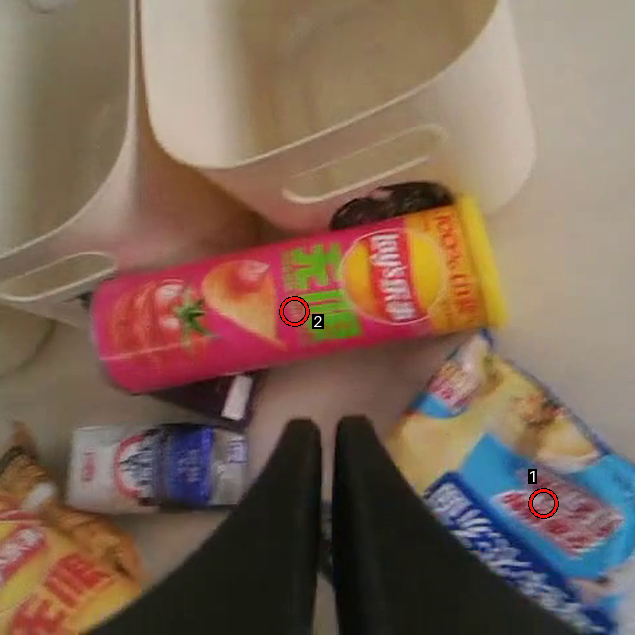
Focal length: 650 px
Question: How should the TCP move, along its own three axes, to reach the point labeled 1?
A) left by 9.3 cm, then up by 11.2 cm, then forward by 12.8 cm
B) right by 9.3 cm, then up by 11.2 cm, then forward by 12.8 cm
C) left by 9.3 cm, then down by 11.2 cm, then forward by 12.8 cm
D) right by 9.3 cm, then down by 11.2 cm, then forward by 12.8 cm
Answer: D) right by 9.3 cm, then down by 11.2 cm, then forward by 12.8 cm

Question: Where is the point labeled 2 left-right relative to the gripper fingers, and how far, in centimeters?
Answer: left by 1.4 cm

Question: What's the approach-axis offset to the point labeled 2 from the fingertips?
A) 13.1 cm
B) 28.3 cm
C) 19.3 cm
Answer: C) 19.3 cm

